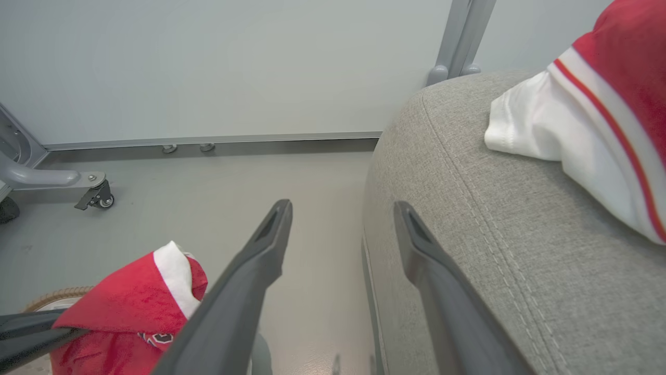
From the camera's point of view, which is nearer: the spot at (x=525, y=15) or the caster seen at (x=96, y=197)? spot at (x=525, y=15)
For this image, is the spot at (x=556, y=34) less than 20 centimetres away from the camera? no
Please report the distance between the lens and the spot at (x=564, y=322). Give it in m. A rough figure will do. 0.11
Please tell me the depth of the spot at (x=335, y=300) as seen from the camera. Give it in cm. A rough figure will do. 44
